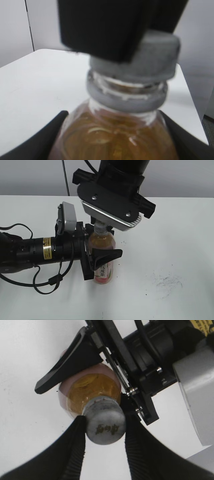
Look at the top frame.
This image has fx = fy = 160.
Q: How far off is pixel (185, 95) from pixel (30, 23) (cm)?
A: 53 centimetres
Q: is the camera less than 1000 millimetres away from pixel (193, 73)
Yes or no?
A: Yes
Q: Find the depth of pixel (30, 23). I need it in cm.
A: 57 centimetres
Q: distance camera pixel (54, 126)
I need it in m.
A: 0.09 metres
